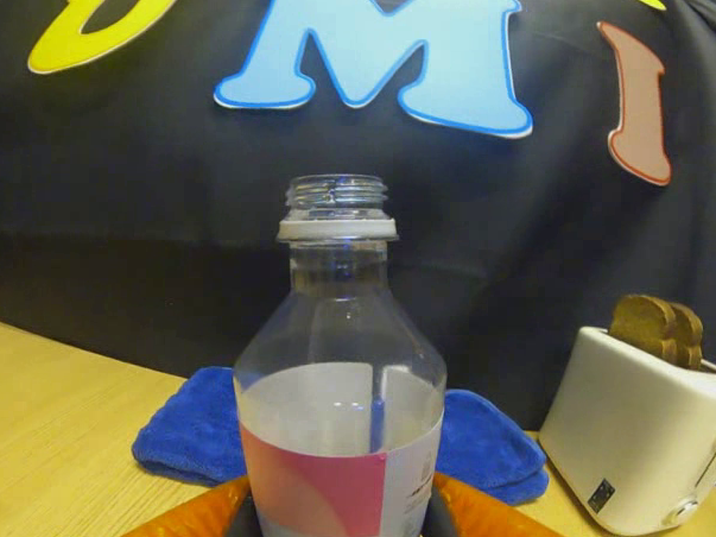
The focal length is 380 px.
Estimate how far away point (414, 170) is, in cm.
36.8
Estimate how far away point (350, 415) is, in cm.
7.7
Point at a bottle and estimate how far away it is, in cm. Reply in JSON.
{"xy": [339, 367], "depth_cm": 8.1}
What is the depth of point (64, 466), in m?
0.220
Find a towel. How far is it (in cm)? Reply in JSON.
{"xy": [185, 447], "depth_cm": 25.5}
